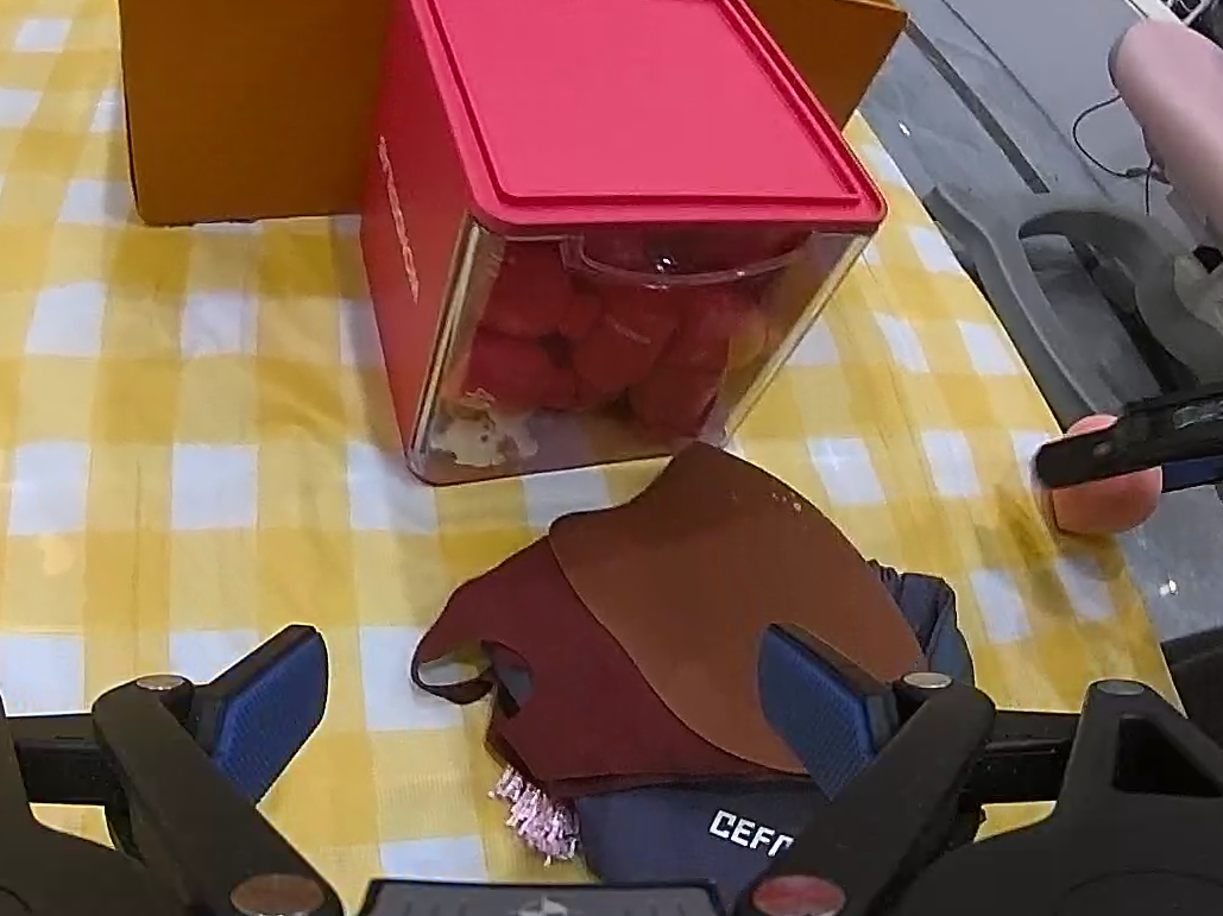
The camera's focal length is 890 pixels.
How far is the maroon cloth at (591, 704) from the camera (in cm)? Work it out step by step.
True span ≈ 4.2 cm
Endpoints: (522, 771), (633, 664)
Span in pixels = sqrt((633 - 522)^2 + (771 - 664)^2) = 154 px
Distance from the camera = focal length * true span / span in pixels = 890 * 4.2 / 154 = 24.3 cm
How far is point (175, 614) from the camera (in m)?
0.23
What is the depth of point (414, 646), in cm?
24.7
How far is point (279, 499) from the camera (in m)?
0.26
